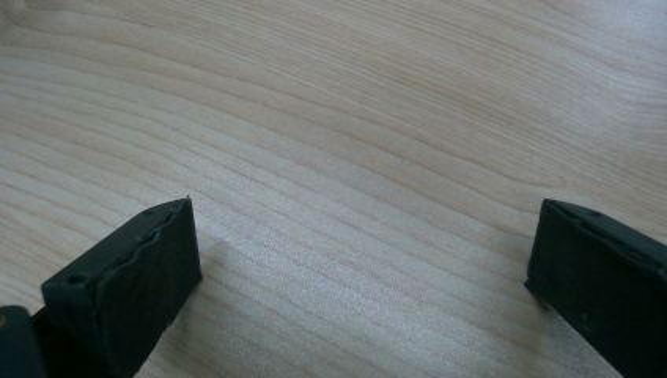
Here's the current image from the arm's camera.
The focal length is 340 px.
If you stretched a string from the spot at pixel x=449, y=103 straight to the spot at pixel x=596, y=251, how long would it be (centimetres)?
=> 7.4cm.
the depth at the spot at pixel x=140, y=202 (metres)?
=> 0.108m.
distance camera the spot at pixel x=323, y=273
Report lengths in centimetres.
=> 9.7cm.
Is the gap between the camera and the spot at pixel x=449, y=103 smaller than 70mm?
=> No.
